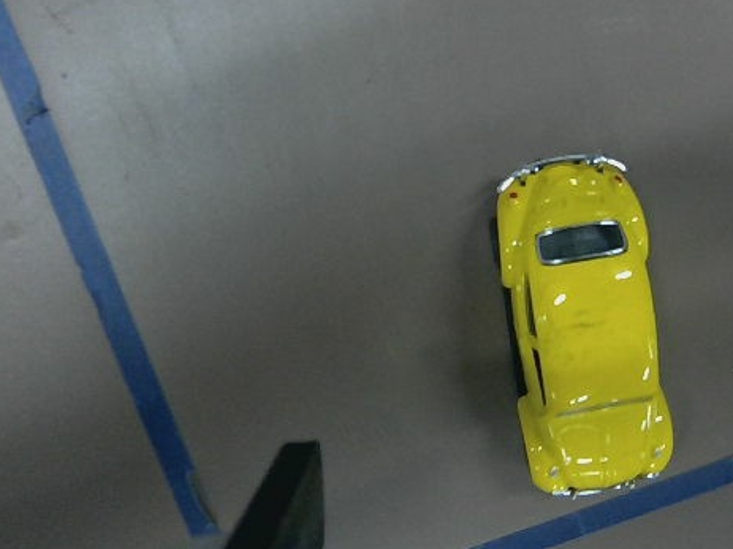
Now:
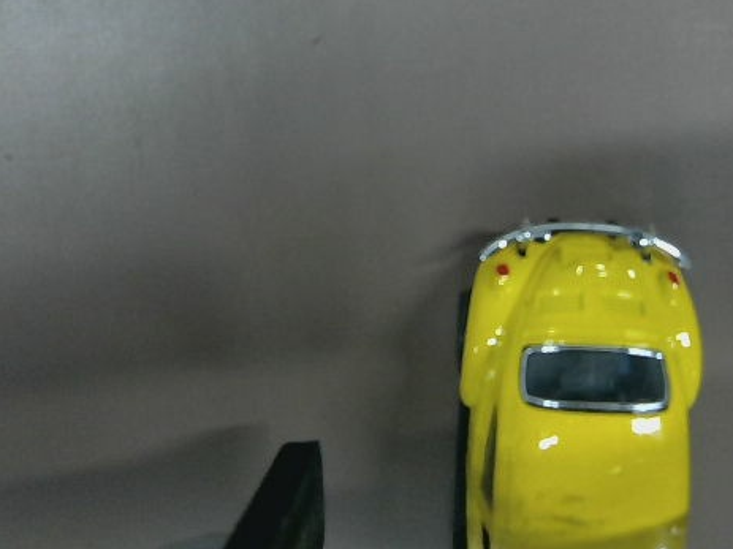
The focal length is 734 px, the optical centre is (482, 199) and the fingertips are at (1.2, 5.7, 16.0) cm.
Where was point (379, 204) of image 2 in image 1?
[425, 175]
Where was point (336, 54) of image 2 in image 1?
[381, 80]
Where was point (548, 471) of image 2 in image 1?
[564, 299]
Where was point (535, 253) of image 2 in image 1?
[531, 182]
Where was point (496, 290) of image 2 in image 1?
[512, 208]
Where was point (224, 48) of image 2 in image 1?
[307, 96]
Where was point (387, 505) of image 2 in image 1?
[468, 370]
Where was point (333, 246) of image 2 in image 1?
[401, 207]
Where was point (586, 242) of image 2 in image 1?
[561, 168]
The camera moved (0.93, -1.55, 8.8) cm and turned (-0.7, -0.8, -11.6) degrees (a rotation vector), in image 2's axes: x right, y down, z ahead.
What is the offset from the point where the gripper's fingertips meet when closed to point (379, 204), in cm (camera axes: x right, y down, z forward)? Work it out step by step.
In image 1: (425, 175)
Lens distortion: small
With the camera's turn undone = (425, 175) rotated by (0.7, 0.8, 11.6) degrees = (442, 156)
Shift in x = 442 - 379 = 63 px
Pixels from centre = 442 - 482 = -40 px
Depth = (focal length * move right - pixels from centre * move ahead) / shift = (734 * 0.93 - (-40) * 8.8) / 63 = (682.62 - (-352)) / 63 = 1034.62 / 63 = 16.4 cm
Right of the camera = (x - centre x) * depth / focal length = (379 - 482) * 16.4 / 734 = -2.3 cm
Down from the camera = (y - centre y) * depth / focal length = (204 - 199) * 16.4 / 734 = 0.1 cm
Offset = (right, down, depth) - fingertips = (-2.3, 0.1, 16.4) - (1.2, 5.7, 16.0) = (-3.5, -5.6, 0.4) cm
Between the fingers? no
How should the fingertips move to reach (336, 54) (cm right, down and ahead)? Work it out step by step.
In image 1: (381, 80)
Lens distortion: small
With the camera's turn undone = (381, 80) rotated by (0.7, 0.8, 11.6) degrees = (418, 54)
Shift in x = 418 - 336 = 82 px
Pixels from centre = 418 - 482 = -64 px
Depth = (focal length * move right - pixels from centre * move ahead) / shift = (734 * 0.93 - (-64) * 8.8) / 82 = (682.62 - (-563.2)) / 82 = 1245.82 / 82 = 15.2 cm
Right of the camera = (x - centre x) * depth / focal length = (336 - 482) * 15.2 / 734 = -3.0 cm
Down from the camera = (y - centre y) * depth / focal length = (54 - 199) * 15.2 / 734 = -3.0 cm
Offset = (right, down, depth) - fingertips = (-3.0, -3.0, 15.2) - (1.2, 5.7, 16.0) = (-4.2, -8.7, -0.8) cm
Between the fingers? no
